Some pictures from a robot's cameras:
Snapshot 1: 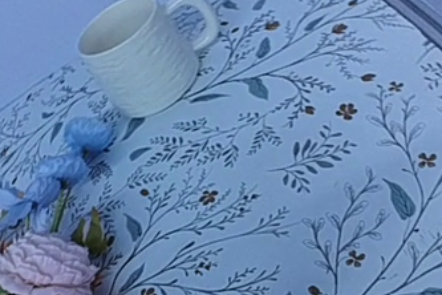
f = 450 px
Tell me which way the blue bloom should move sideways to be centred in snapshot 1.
Right.
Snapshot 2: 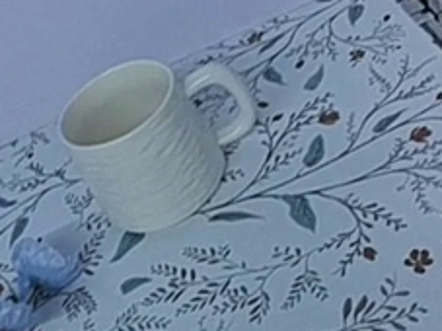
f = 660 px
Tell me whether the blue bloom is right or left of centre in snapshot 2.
Left.
